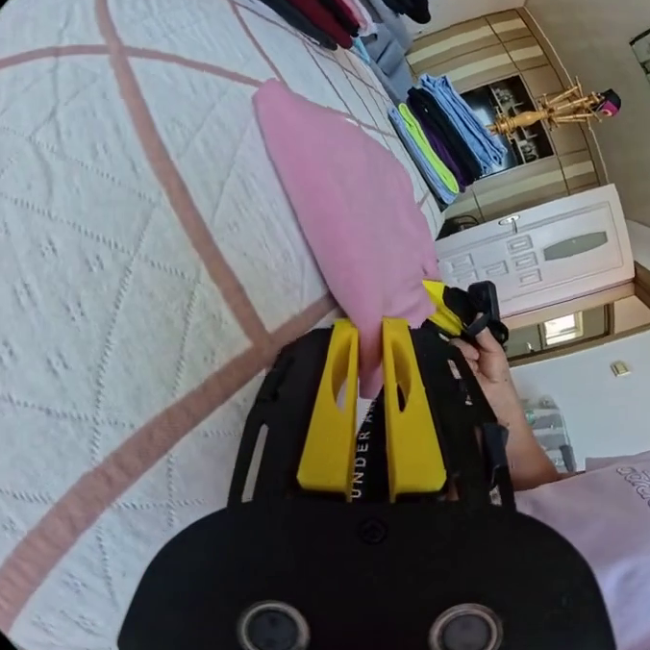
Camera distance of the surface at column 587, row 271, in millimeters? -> approximately 1740mm
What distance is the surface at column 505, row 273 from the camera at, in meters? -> approximately 2.200m
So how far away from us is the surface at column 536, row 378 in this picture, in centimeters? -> approximately 136.8cm
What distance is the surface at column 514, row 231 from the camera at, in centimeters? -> approximately 199.4cm
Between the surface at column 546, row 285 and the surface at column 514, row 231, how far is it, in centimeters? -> approximately 63.2cm
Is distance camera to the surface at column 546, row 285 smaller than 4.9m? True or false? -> true
